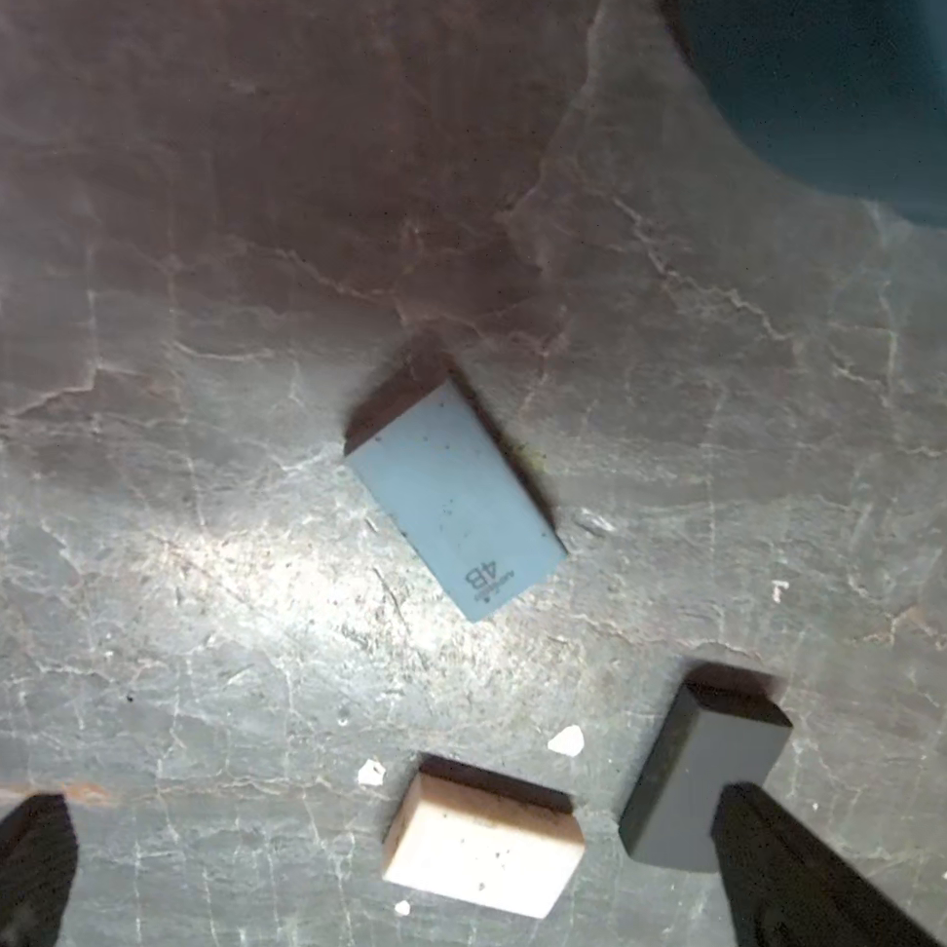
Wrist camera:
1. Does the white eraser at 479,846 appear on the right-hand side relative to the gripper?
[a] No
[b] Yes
b
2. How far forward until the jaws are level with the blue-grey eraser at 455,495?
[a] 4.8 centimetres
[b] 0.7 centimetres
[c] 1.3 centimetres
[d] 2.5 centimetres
a
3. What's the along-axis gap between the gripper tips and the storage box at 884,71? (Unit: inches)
0.4 inches
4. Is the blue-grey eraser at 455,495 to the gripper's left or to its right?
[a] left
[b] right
b
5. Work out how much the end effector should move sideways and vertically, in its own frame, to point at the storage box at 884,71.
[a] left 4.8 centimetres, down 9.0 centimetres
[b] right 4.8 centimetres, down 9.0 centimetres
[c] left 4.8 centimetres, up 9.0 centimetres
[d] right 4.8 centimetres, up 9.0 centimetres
d
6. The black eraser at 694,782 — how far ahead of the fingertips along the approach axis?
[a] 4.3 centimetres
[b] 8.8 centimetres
a
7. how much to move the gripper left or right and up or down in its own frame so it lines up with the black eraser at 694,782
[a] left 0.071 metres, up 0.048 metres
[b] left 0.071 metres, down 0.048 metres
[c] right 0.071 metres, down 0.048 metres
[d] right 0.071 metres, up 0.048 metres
c
